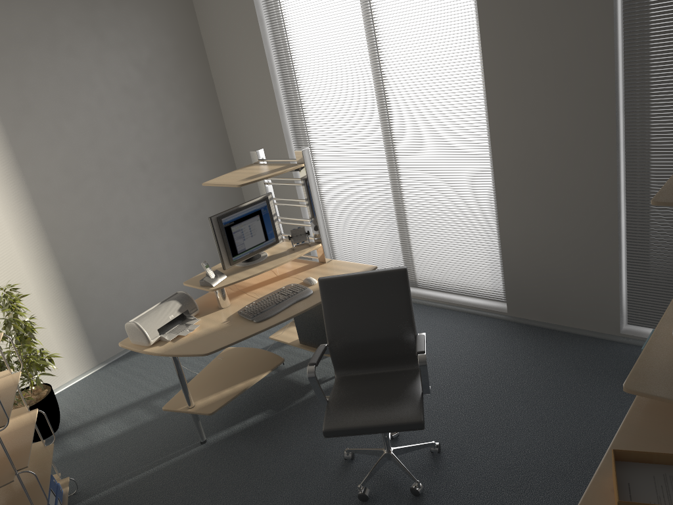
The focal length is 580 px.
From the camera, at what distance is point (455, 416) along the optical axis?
3.50m

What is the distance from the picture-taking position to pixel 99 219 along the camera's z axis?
485 centimetres

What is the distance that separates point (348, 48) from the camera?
446 cm

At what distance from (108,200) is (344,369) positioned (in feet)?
9.14

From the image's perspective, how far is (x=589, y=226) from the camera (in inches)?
147

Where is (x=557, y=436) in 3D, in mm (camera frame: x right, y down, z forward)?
(1209, 1008, 3186)

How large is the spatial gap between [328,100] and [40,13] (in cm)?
228

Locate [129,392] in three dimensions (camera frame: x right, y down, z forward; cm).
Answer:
(-159, 108, 450)

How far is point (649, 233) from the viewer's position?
357cm

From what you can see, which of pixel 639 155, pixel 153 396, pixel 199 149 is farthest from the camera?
pixel 199 149

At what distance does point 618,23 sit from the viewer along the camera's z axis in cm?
324

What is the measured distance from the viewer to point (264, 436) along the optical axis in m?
3.68

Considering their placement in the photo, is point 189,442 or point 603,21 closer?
point 603,21

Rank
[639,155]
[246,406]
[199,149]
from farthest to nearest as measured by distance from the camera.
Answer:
[199,149] > [246,406] > [639,155]

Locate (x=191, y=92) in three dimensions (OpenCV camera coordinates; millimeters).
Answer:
(-1339, -1478, 5384)

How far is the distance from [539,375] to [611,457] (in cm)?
172

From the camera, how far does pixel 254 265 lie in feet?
13.1

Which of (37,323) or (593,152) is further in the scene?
(37,323)

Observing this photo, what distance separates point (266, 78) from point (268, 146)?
627 millimetres

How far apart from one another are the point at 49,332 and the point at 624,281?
4.27 meters

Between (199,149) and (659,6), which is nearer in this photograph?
(659,6)

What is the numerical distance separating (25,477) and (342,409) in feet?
5.85

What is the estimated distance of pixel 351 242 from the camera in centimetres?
531
